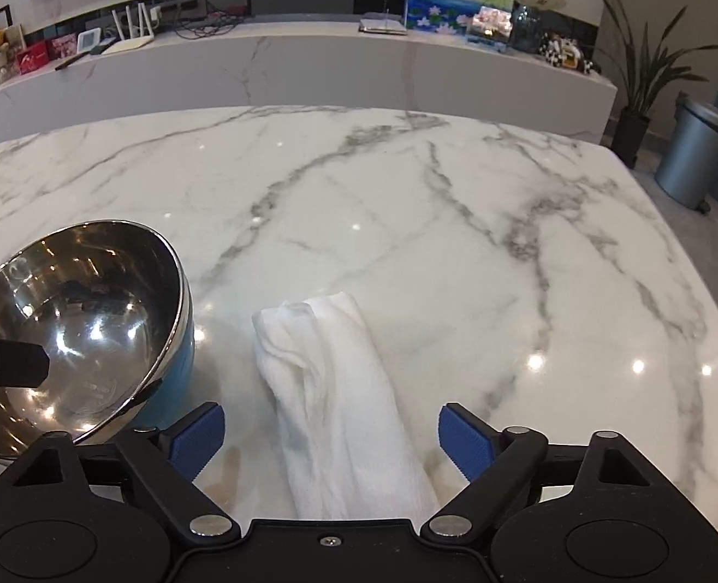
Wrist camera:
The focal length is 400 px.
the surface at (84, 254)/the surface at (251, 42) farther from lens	The surface at (251, 42)
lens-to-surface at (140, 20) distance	46.0 inches
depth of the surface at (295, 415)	6.6 inches
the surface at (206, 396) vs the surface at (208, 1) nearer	The surface at (206, 396)
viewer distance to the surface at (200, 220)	11.3 inches
